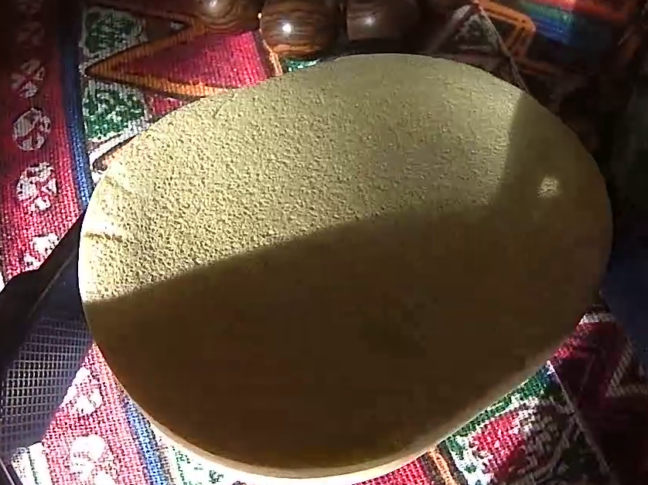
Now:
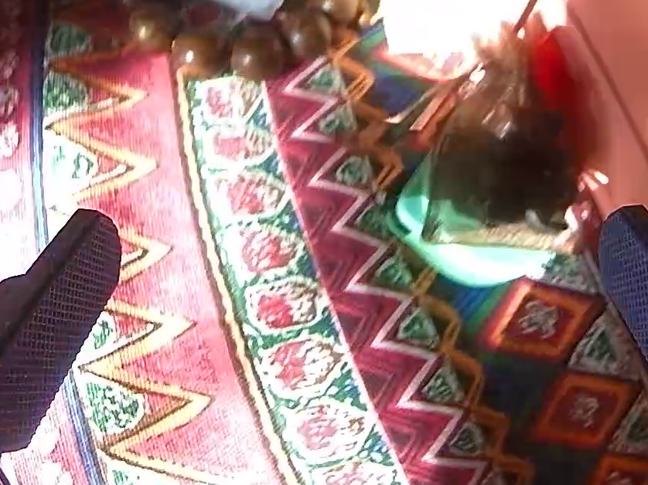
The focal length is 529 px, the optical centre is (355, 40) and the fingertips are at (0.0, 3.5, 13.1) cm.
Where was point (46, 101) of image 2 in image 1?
[88, 125]
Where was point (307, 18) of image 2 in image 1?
out of view
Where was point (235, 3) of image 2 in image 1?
out of view
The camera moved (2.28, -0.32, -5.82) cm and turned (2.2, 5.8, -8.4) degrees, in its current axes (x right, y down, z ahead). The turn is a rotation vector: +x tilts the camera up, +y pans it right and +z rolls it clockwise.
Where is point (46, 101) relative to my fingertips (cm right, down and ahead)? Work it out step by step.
In image 1: (88, 125)
Lens distortion: too large to triangulate
Depth by eye ≈ 16.4 cm
Right of the camera ≈ -10.9 cm
Down from the camera ≈ 2.2 cm
Offset = (right, down, depth) - fingertips = (-10.9, 2.2, 16.4) - (0.0, 3.5, 13.1) = (-10.9, -1.3, 3.3) cm
Between the fingers? no
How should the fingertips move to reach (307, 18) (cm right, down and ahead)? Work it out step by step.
In image 1: out of view, so can't triangulate
Depth by eye ≈ 19.9 cm
Right of the camera = (x - centre x) * depth / focal length = (307 - 355) * 19.9 / 529 = -1.8 cm
Down from the camera = (y - centre y) * depth / focal length = (18 - 40) * 19.9 / 529 = -0.8 cm
Offset = (right, down, depth) - fingertips = (-1.8, -0.8, 19.9) - (0.0, 3.5, 13.1) = (-1.8, -4.3, 6.8) cm
Between the fingers? no
